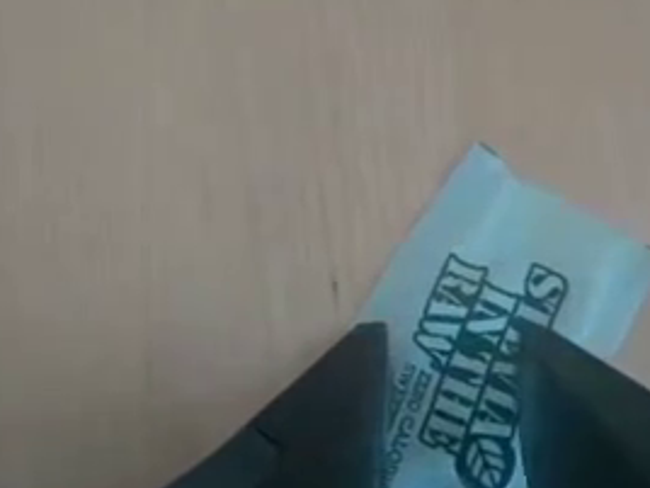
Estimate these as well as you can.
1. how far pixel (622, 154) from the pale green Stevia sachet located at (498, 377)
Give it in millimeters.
41
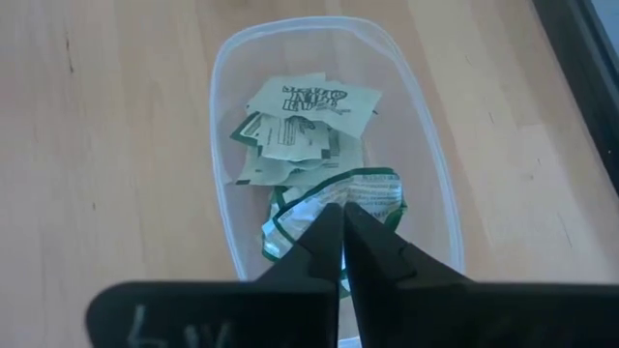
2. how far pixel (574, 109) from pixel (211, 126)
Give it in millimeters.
243
